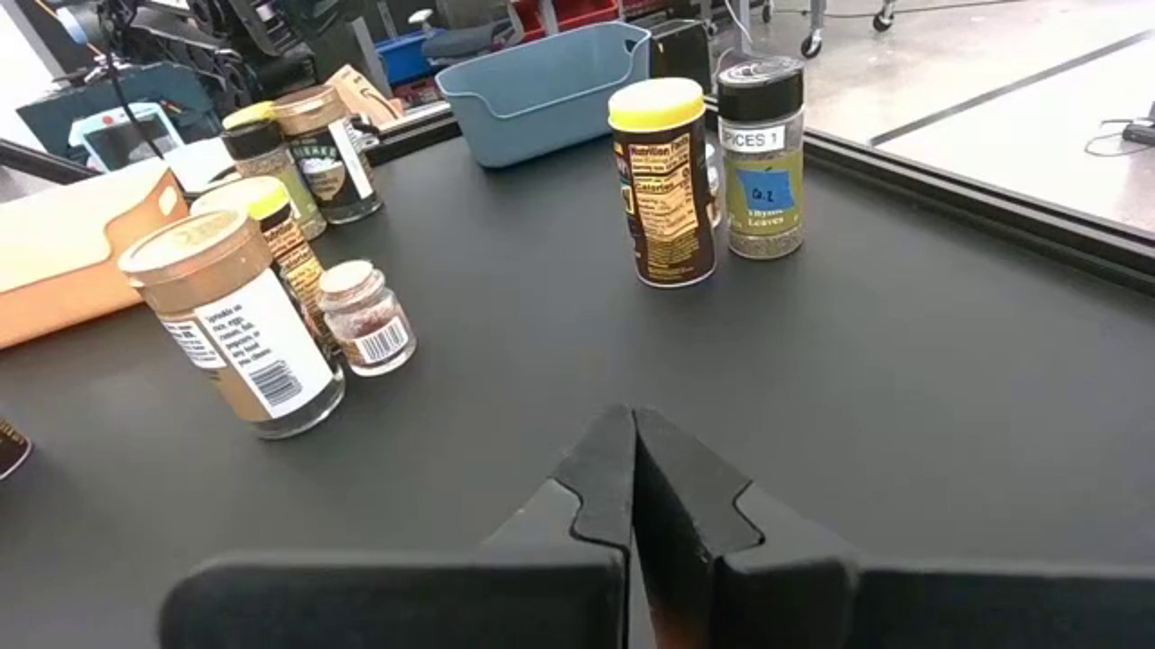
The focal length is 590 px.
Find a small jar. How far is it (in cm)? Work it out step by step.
Location: (367, 321)
Edges: (336, 265), (392, 368)
Span in pixels = √((392 − 336)² + (368 − 265)²) = 117 px
Actual span ≈ 6.5 cm
Distance = focal length × actual span ÷ span in pixels = 590 × 6.5 ÷ 117 = 32.8 cm
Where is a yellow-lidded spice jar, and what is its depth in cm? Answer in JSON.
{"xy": [659, 105], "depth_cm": 28.7}
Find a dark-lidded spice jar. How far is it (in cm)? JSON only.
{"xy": [760, 83], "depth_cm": 28.6}
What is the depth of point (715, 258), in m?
0.357
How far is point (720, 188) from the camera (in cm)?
43.1
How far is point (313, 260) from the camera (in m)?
0.357
